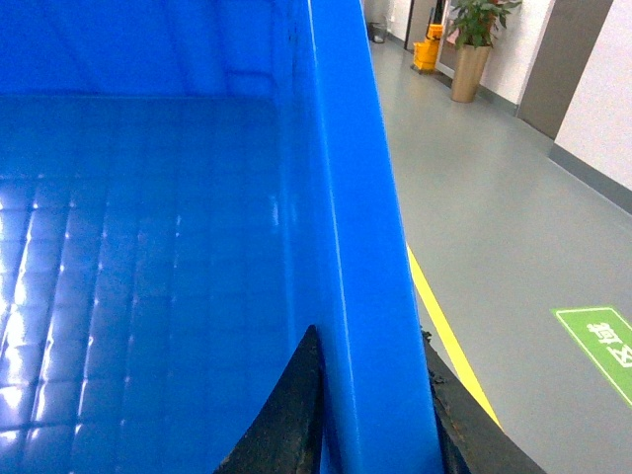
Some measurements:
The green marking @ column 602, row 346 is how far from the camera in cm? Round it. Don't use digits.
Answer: one hundred forty-six centimetres
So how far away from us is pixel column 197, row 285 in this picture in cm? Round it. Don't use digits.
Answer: twenty-three centimetres
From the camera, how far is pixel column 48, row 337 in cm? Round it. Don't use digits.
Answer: twenty-one centimetres
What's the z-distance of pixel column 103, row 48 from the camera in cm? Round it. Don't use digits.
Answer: twenty-five centimetres
